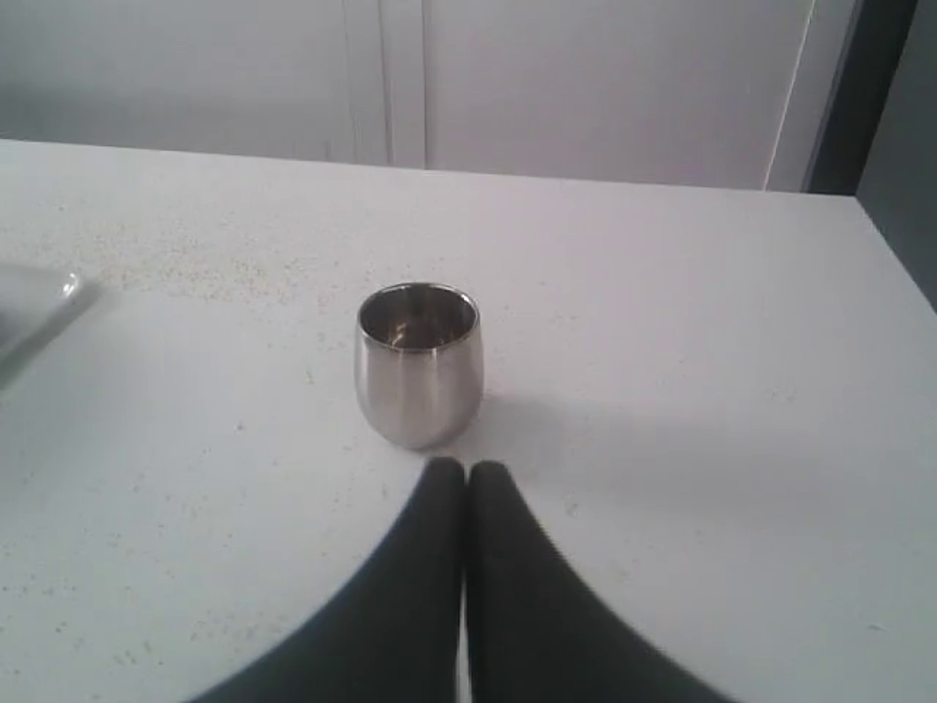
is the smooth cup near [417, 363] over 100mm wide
No
